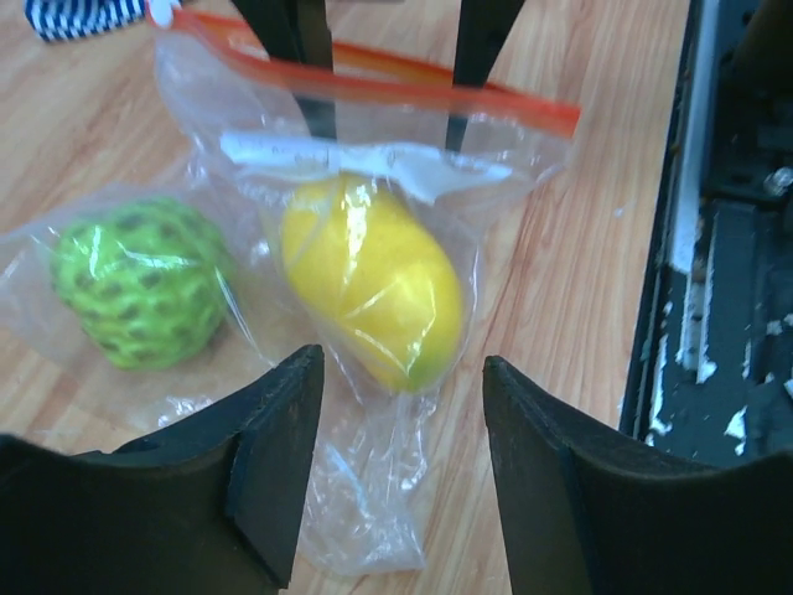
Question: Find x, y, z, in centimetres, such that the white label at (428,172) is at the fingertip point plus (x, y, z) along the camera axes x right, y down, z forward.
Answer: [1.1, -7.2, 5.2]

Question: Could you work out the 3D offset from the gripper's fingertips to the green ball? Three numbers please, in centimetres, along the camera axes: x right, y down, z forward.
Answer: [-10.3, -3.0, 4.2]

